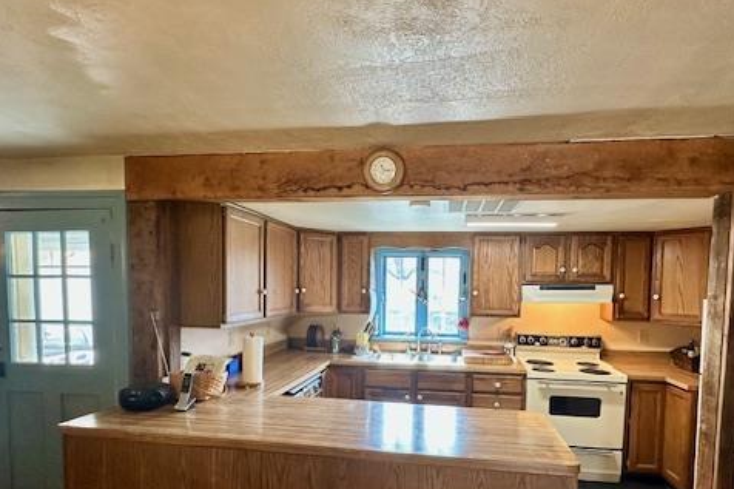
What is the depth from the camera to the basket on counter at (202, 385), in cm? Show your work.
Opposite edges: (170, 385), (225, 381)
Real span across the line of sight ≈ 30.3 cm
Span in pixels = sqrt((225 - 170)^2 + (385 - 381)^2) = 55 px
Focal length ≈ 420 px
Depth = focal length * real span / span in pixels = 420 * 30.3 / 55 = 231.4 cm
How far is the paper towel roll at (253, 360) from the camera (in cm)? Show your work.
Opposite edges: (253, 333), (251, 387)
Real span across the line of sight ≈ 36.0 cm
Span in pixels = sqrt((253 - 251)^2 + (387 - 333)^2) = 54 px
Depth = focal length * real span / span in pixels = 420 * 36.0 / 54 = 280.0 cm
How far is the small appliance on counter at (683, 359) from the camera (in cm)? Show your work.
Opposite edges: (691, 340), (691, 372)
Real span across the line of sight ≈ 27.7 cm
Span in pixels = 372 - 340 = 32 px
Depth = focal length * real span / span in pixels = 420 * 27.7 / 32 = 363.6 cm
